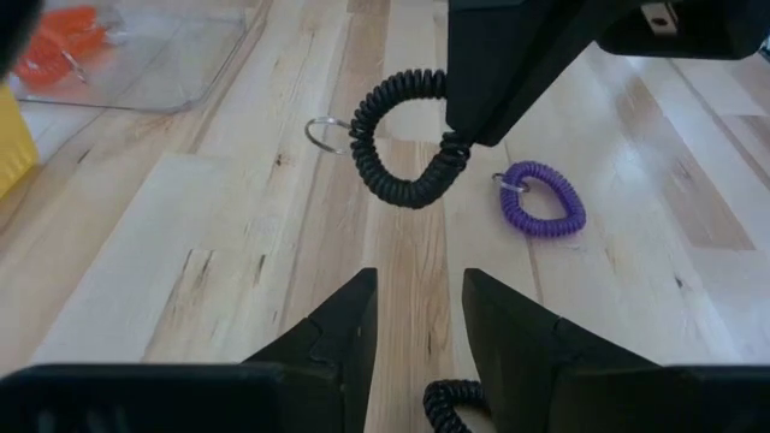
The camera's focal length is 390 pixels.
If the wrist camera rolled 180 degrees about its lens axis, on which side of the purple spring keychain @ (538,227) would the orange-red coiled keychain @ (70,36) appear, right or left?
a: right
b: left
a
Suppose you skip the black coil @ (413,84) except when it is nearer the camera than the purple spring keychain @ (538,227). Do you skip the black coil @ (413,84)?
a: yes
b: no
b
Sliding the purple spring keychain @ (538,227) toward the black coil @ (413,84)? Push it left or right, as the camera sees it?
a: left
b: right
a
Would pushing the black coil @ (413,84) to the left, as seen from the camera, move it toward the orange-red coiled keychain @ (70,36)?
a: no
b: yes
b
